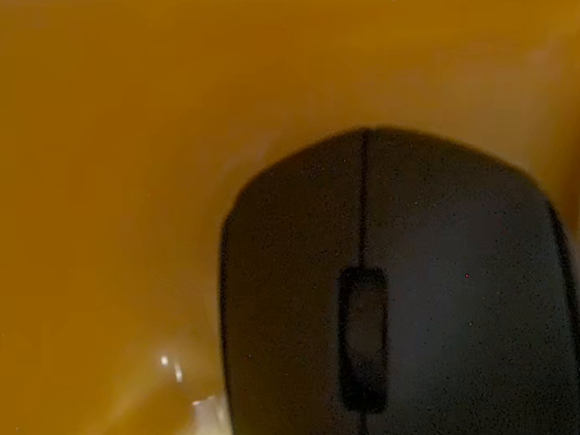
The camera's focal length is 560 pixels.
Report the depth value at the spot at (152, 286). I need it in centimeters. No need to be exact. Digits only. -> 11
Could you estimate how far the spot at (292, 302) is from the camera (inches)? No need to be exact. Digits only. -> 3
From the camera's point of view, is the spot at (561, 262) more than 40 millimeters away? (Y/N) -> Y
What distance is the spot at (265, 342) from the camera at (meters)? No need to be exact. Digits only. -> 0.08
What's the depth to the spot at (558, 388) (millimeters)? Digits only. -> 61
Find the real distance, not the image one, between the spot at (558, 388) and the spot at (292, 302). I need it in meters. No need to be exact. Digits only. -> 0.04
